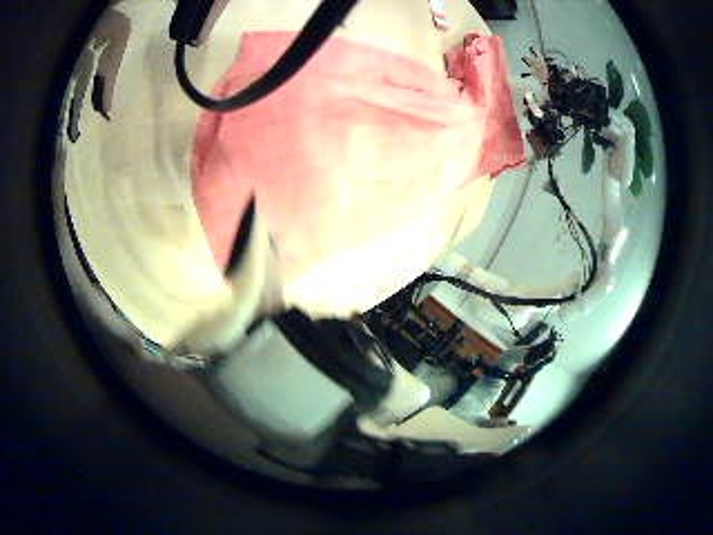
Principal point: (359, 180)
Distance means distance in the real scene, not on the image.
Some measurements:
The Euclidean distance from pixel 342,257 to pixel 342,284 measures 6.8 cm.
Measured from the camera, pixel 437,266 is 58.3 cm away.
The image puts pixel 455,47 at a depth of 22.6 cm.
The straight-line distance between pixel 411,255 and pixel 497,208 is 112.3 cm.
